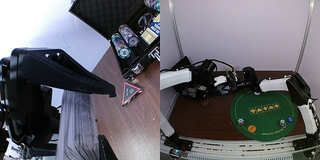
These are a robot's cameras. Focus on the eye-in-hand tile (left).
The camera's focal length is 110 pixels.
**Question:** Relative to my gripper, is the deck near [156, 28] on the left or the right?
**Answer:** right

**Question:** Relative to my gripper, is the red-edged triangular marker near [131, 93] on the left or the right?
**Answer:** right

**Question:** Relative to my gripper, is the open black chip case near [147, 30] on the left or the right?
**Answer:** right

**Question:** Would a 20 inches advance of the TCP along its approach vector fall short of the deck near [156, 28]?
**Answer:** No.

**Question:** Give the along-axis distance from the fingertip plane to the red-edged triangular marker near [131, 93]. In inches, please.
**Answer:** 6.3

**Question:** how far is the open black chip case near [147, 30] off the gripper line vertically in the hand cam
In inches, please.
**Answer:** up 4.2

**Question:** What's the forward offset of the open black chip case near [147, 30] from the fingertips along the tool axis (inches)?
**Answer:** 8.9

